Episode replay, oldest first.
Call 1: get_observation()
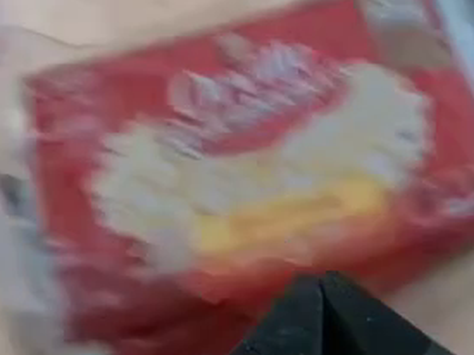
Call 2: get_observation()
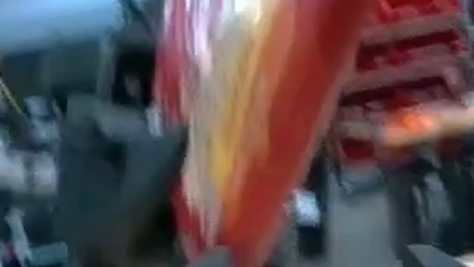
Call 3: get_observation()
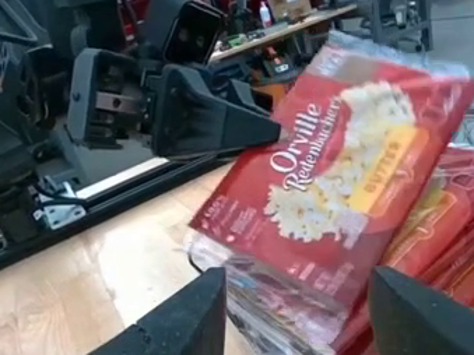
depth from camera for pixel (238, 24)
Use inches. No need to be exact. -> 136 in
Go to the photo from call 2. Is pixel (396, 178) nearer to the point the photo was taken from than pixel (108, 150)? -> no
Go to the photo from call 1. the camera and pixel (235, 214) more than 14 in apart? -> no
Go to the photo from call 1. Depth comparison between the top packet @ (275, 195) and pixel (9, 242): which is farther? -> pixel (9, 242)
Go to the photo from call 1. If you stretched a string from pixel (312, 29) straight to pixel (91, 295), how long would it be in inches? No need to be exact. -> 5 in
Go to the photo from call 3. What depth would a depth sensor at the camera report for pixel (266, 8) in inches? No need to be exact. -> 139 in
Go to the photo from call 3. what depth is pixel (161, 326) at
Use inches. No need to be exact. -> 3 in
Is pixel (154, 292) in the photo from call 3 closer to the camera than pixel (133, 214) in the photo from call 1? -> no
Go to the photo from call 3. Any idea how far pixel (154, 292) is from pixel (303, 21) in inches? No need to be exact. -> 129 in
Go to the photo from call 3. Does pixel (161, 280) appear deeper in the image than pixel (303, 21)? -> no
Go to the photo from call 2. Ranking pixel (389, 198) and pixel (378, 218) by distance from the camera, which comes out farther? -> pixel (378, 218)
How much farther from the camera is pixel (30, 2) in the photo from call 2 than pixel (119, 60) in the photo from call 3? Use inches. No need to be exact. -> 170 in
